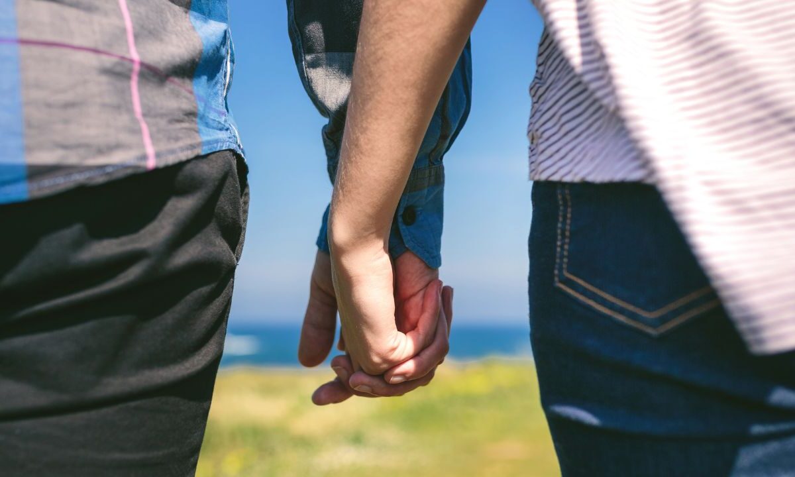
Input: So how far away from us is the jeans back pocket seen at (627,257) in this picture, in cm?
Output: 88.8 cm
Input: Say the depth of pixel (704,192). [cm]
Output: 83.5 cm
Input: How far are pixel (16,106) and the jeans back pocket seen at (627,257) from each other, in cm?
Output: 54.7 cm
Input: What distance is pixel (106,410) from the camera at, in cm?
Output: 93.4 cm
